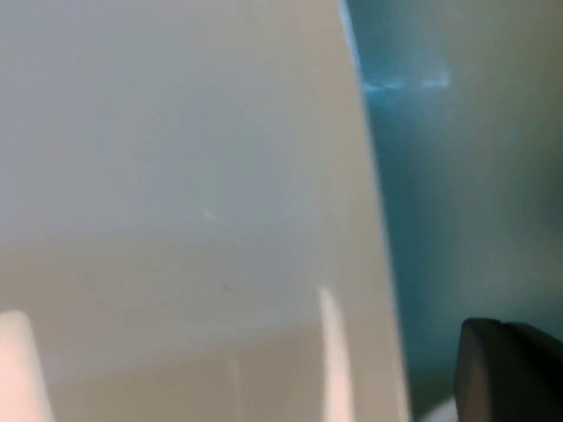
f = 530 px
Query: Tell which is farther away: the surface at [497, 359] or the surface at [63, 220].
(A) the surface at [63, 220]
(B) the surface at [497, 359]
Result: A
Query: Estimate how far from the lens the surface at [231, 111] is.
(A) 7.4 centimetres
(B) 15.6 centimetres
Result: B
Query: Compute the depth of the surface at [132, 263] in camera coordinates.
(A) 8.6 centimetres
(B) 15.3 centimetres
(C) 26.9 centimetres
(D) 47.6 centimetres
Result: B
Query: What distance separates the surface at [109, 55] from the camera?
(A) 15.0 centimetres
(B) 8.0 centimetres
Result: A
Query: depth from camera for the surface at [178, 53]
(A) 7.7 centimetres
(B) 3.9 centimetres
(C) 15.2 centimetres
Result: C
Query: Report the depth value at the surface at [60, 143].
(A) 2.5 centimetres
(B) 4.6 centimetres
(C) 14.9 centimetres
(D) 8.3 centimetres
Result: C
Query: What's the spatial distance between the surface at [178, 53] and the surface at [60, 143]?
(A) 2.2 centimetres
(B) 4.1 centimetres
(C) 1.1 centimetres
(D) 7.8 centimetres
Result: B
